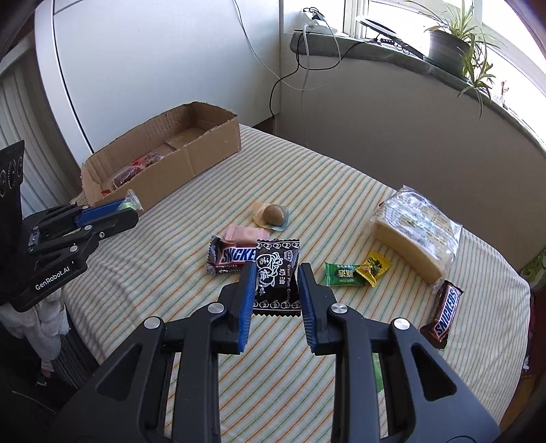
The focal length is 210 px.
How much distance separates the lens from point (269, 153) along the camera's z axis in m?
0.33

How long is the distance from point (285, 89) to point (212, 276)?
2.084 ft

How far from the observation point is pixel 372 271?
0.638 feet

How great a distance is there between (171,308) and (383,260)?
23.0 cm

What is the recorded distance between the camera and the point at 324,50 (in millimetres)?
453

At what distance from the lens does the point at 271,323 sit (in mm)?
174

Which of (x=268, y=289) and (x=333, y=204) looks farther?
(x=333, y=204)

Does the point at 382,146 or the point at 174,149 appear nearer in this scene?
the point at 174,149

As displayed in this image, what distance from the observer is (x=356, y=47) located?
399mm

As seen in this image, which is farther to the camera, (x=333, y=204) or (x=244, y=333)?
(x=333, y=204)

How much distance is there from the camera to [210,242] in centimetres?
23.1

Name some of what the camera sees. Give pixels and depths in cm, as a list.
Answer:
- round brown sweet [273, 215]: 23.9 cm
- pink packet [244, 235]: 23.1 cm
- black plum candy packet [277, 273]: 11.5 cm
- wrapped cake block [415, 235]: 18.8 cm
- green candy packet [341, 274]: 19.7 cm

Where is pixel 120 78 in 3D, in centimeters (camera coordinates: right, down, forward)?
(-29.8, -26.5, 25.7)

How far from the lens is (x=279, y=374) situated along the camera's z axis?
141 millimetres

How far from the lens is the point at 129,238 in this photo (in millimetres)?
230

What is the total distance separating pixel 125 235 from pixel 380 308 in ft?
1.05

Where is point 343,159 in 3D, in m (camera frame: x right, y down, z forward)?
(0.229, -0.182, 0.651)

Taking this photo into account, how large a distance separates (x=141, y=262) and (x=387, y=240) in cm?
28.6
